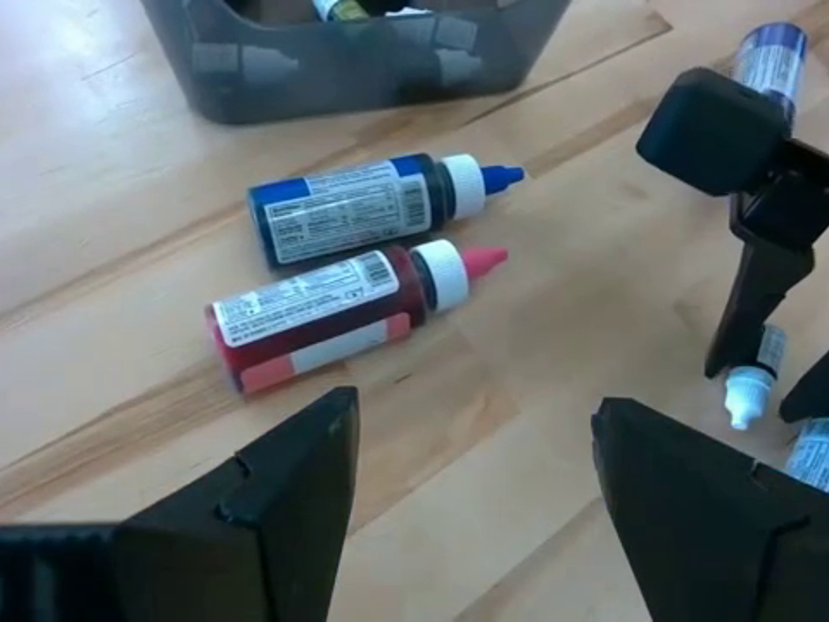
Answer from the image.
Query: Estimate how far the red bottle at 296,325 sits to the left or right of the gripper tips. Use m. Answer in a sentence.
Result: The TCP must translate sideways to align with the red bottle at 296,325, by 0.056 metres to the left.
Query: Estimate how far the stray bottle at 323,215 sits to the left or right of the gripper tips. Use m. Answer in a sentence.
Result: The TCP must translate sideways to align with the stray bottle at 323,215, by 0.051 metres to the left.
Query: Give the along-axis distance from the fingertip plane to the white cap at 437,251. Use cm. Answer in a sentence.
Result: The along-axis distance from the fingertips to the white cap at 437,251 works out to 11.7 centimetres.
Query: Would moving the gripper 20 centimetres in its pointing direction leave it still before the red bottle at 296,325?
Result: no
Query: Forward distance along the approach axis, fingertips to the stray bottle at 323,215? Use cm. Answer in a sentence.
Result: In the pointing direction, the distance still to close between the jaws and the stray bottle at 323,215 is 11.7 centimetres.
